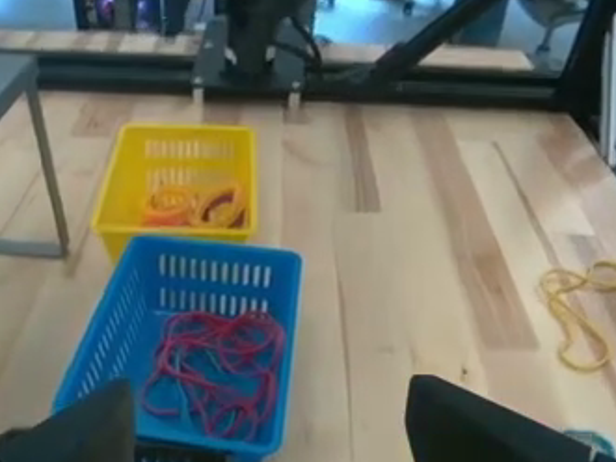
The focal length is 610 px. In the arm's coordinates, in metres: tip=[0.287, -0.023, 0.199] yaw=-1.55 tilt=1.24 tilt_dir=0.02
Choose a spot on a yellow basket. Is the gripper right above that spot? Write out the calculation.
Yellow basket: at (196, 155)
Spot straight below the gripper: below the picture
Error right in the picture: about -0.035 m
Error up in the picture: about 0.411 m
Picture right, in the arm's axes = (cos(yaw), sin(yaw)) = (cos(-1.55), sin(-1.55)) = (0.021, -1.000)
Picture up, in the arm's axes = (-sin(yaw), cos(yaw)) = (1.000, 0.021)
Move = error right * picture right + error up * picture up = -0.035 * (0.021, -1.000) + 0.411 * (1.000, 0.021) = (0.410, 0.044) m
Target = tip + move = (0.287, -0.023) + (0.410, 0.044) = (0.697, 0.021) m
Length of the move = sqrt(0.410^2 + 0.044^2) = 0.412 m
Lined up (within 0.02 m)? 0.412 >= 0.02, so no
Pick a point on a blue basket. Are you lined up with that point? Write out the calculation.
Blue basket: at (179, 274)
Spot straight below the gripper: below the picture
Error right in the picture: about -0.041 m
Error up in the picture: about 0.253 m
Picture right, in the arm's axes = (cos(yaw), sin(yaw)) = (cos(-1.55), sin(-1.55)) = (0.021, -1.000)
Picture up, in the arm's axes = (-sin(yaw), cos(yaw)) = (1.000, 0.021)
Move = error right * picture right + error up * picture up = -0.041 * (0.021, -1.000) + 0.253 * (1.000, 0.021) = (0.252, 0.046) m
Target = tip + move = (0.287, -0.023) + (0.252, 0.046) = (0.539, 0.023) m
Length of the move = sqrt(0.252^2 + 0.046^2) = 0.256 m
Lined up (within 0.02 m)? 0.256 >= 0.02, so no
